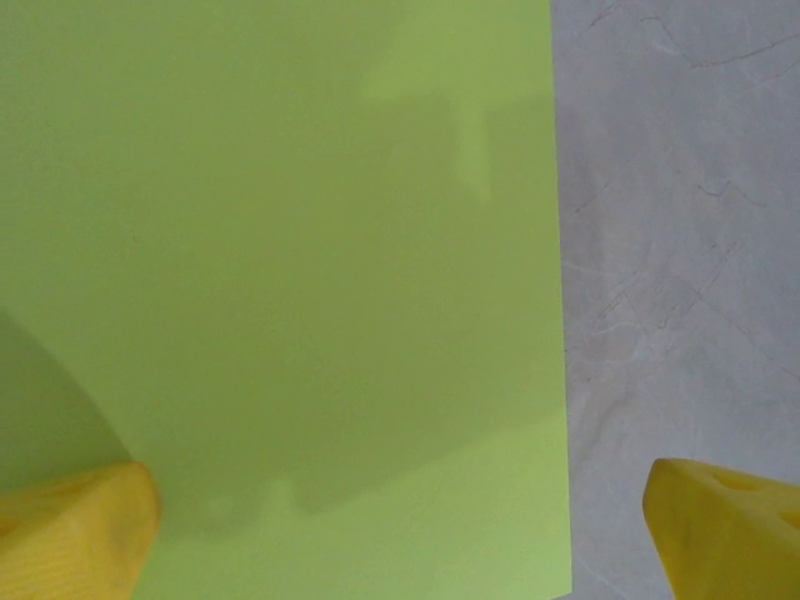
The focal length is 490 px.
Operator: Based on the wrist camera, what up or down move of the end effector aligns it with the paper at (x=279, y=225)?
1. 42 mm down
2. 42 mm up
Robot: 2
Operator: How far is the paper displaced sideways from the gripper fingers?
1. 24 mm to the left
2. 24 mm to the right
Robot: 1
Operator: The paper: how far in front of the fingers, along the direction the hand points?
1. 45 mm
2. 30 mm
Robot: 2
